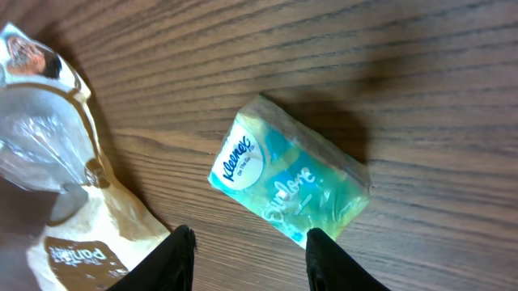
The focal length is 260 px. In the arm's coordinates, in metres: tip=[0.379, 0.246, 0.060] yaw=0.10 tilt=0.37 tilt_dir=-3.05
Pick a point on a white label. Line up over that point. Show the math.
White label: pixel (238, 166)
Where the gripper would land: (283, 189)
Offset right in the image ~ -0.023 m
Offset up in the image ~ 0.007 m
Image right, in the arm's axes = (cos(yaw), sin(yaw)) = (cos(0.10), sin(0.10)) = (0.995, 0.100)
Image up, in the arm's axes = (-sin(yaw), cos(yaw)) = (-0.100, 0.995)
Move = offset right * image right + offset up * image up = -0.023 * (0.995, 0.100) + 0.007 * (-0.100, 0.995) = (-0.024, 0.005) m
New position = tip + move = (0.379, 0.246) + (-0.024, 0.005) = (0.355, 0.251) m
Length of the move = sqrt((-0.024)**2 + 0.005**2) = 0.025 m
Lined up already (within 0.02 m)? 0.025 >= 0.02, so no
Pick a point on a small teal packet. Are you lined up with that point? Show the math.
Small teal packet: pixel (283, 170)
Where the gripper would land: (283, 189)
Offset right in the image ~ 0.000 m
Offset up in the image ~ 0.010 m
Image right, in the arm's axes = (cos(yaw), sin(yaw)) = (cos(0.10), sin(0.10)) = (0.995, 0.100)
Image up, in the arm's axes = (-sin(yaw), cos(yaw)) = (-0.100, 0.995)
Move = offset right * image right + offset up * image up = 0.000 * (0.995, 0.100) + 0.010 * (-0.100, 0.995) = (-0.001, 0.010) m
New position = tip + move = (0.379, 0.246) + (-0.001, 0.010) = (0.378, 0.256) m
Length of the move = sqrt((-0.001)**2 + 0.010**2) = 0.010 m
Lined up (within 0.02 m)? 0.010 < 0.02, so yes
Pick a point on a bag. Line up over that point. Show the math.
Bag: pixel (101, 234)
Where the gripper would land: (283, 189)
Offset right in the image ~ -0.135 m
Offset up in the image ~ -0.070 m
Image right, in the arm's axes = (cos(yaw), sin(yaw)) = (cos(0.10), sin(0.10)) = (0.995, 0.100)
Image up, in the arm's axes = (-sin(yaw), cos(yaw)) = (-0.100, 0.995)
Move = offset right * image right + offset up * image up = -0.135 * (0.995, 0.100) + (-0.070) * (-0.100, 0.995) = (-0.127, -0.083) m
New position = tip + move = (0.379, 0.246) + (-0.127, -0.083) = (0.252, 0.163) m
Length of the move = sqrt((-0.127)**2 + (-0.083)**2) = 0.152 m
Lined up already (within 0.02 m)? 0.152 >= 0.02, so no
